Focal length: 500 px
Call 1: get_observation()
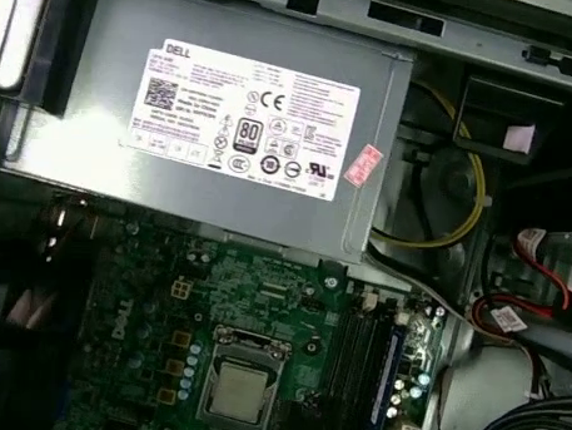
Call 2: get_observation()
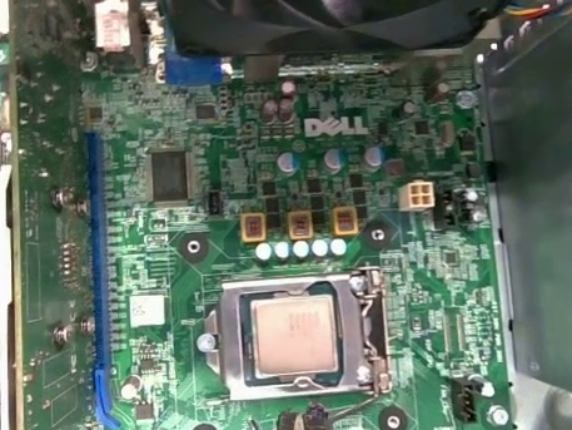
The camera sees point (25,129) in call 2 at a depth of 128 millimetres.
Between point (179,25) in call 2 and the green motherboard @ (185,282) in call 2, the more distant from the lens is the green motherboard @ (185,282) in call 2.
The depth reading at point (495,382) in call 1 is 324 millimetres.
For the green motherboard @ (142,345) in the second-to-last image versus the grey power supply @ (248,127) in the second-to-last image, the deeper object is the green motherboard.
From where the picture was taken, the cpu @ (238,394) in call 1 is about 299 millimetres away.
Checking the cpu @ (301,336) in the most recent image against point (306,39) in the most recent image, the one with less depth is point (306,39) in the most recent image.
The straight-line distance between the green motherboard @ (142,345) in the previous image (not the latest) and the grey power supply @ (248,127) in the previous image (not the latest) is 187 millimetres.
